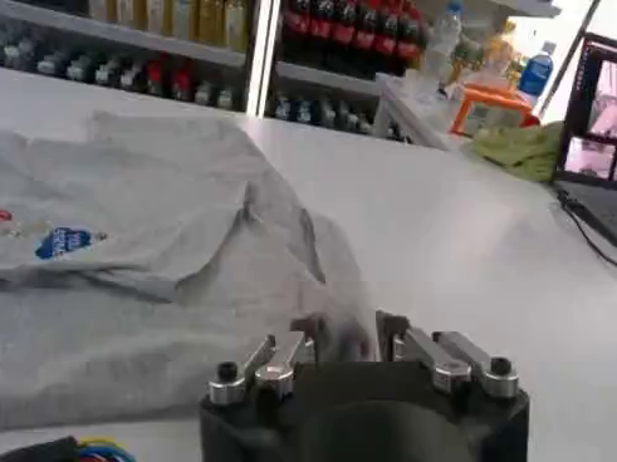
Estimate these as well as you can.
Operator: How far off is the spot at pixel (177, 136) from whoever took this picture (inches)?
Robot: Depth: 20.1 inches.
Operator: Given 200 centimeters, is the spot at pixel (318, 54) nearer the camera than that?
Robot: yes
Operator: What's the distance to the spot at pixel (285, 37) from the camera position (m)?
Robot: Roughly 1.280 meters from the viewpoint.
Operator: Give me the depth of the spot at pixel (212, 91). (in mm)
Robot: Its depth is about 1424 millimeters.
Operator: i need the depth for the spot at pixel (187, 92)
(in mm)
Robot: Its depth is about 1326 millimeters.
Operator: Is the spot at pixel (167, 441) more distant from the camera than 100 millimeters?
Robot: yes
